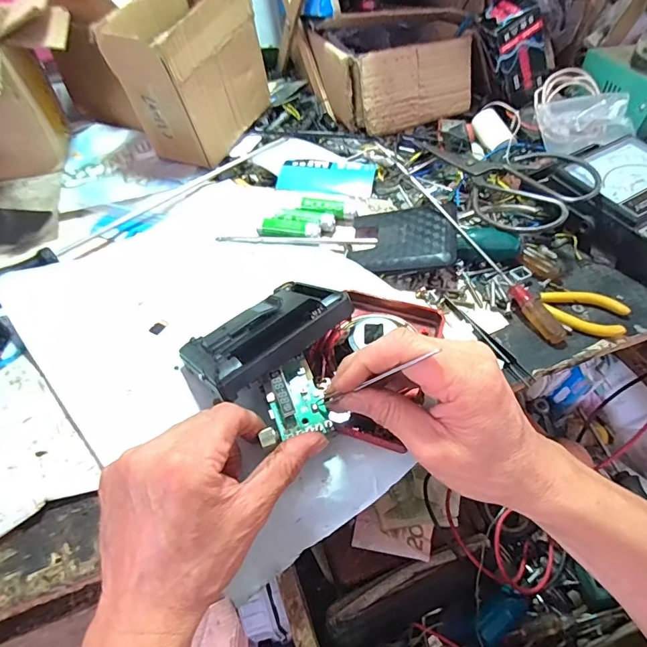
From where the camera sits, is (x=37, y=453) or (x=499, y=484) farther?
(x=37, y=453)

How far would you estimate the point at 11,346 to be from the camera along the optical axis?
369mm

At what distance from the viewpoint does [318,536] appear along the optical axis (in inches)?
11.53

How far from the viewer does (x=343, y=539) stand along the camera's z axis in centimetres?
38.5

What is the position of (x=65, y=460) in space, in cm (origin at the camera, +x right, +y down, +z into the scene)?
(-17.9, 9.5, 29.9)

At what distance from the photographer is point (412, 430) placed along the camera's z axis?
247 millimetres

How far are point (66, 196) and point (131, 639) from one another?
17.97 inches

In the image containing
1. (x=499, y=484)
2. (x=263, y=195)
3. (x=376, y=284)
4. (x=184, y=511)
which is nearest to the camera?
(x=184, y=511)

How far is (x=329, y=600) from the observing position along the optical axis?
15.31 inches

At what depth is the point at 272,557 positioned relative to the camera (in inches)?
11.33

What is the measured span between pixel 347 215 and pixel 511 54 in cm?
26.4

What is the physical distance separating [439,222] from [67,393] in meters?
0.340

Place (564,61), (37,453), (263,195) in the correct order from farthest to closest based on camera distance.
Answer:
(564,61)
(263,195)
(37,453)

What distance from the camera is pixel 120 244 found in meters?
0.443

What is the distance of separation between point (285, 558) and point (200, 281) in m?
0.248

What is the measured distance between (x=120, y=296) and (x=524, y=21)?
499 millimetres

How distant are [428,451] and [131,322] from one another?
0.896 ft

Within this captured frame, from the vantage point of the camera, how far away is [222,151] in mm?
515

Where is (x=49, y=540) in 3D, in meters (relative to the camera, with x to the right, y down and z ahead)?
(-0.170, 0.135, 0.267)

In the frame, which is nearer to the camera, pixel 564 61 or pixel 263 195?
pixel 263 195

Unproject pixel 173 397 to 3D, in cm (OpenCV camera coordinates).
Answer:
(-11.4, 5.6, 32.7)

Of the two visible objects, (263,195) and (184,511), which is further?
(263,195)

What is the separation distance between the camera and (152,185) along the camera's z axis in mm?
500
